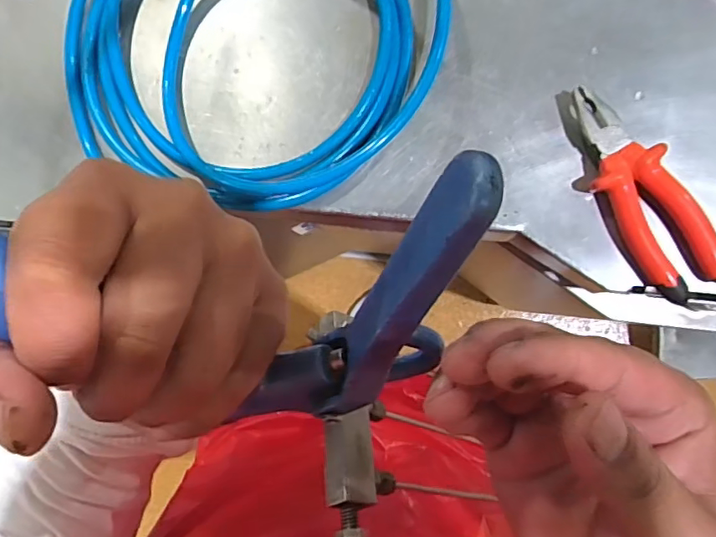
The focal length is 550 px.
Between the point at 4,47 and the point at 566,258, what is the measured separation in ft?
1.827

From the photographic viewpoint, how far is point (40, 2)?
521 millimetres

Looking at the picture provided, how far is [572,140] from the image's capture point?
0.475 m

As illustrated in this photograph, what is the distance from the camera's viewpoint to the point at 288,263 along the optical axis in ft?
4.310

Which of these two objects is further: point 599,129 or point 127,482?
point 599,129

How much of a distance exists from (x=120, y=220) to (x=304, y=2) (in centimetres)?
42.3

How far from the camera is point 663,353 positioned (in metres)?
1.202

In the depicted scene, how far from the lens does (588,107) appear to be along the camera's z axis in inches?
17.90

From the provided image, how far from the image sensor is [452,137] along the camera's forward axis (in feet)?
1.615

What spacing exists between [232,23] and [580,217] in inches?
14.38

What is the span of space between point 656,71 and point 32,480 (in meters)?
0.534

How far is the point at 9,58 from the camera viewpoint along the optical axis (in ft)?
1.727

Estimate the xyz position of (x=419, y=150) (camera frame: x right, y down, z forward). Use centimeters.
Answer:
(5.6, -10.7, 49.4)

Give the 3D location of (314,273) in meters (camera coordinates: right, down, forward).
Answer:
(-0.104, 0.013, 1.331)

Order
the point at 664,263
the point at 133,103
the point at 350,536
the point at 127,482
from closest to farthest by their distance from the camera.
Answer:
the point at 350,536, the point at 127,482, the point at 664,263, the point at 133,103

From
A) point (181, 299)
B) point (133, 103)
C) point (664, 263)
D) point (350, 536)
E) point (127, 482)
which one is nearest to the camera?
point (181, 299)

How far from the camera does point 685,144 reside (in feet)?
1.519

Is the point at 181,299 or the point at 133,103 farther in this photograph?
the point at 133,103

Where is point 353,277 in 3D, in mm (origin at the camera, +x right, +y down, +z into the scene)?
(-11, 21, 1349)

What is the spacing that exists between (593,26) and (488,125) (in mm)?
123

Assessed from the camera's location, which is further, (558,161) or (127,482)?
(558,161)

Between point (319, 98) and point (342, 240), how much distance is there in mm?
755

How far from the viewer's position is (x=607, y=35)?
47.5 cm
